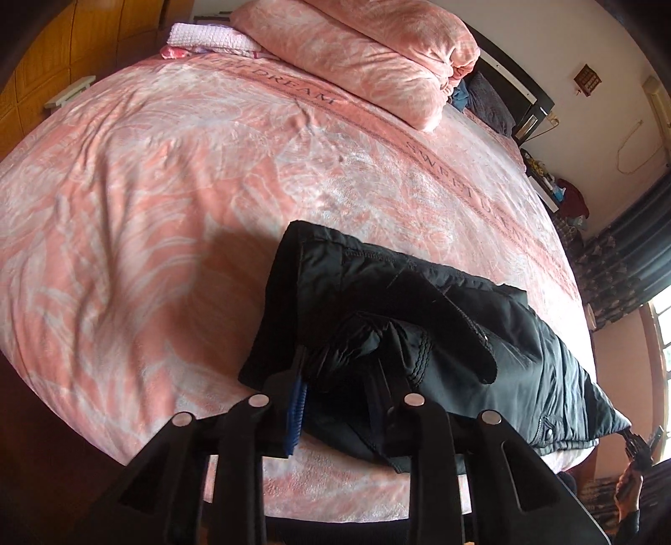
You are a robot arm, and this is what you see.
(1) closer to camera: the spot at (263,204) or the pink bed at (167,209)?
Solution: the pink bed at (167,209)
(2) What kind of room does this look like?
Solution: It looks like a bedroom.
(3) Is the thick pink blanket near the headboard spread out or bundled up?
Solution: Bundled up
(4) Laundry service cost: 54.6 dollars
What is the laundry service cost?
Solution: 54.6 dollars
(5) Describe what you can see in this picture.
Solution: A dark garment lies across a large bed with pink patterned bedding, and black gripper jaws reach in from the bottom of the view. Another gripper, held by a person's hand, is at the far end of the garment on the right. Behind are a rolled or folded pink blanket, a dark headboard, wooden cabinets and dark curtains beside a window.
